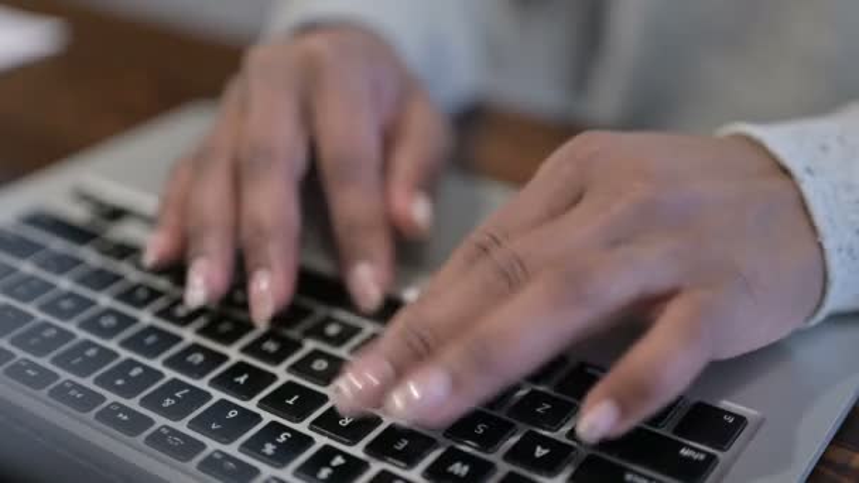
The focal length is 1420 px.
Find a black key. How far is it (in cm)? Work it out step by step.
Pixel: (60, 228)
Endpoints: (24, 216), (96, 237)
Apparent size = √((96 - 24)² + (237 - 216)²) = 75 px
Physical size ≈ 3.4 cm
Distance from the camera = focal length · physical size / apparent size = 1420 · 3.4 / 75 = 64.4 cm
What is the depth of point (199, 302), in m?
0.589
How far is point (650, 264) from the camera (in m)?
0.520
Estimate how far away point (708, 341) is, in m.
0.516
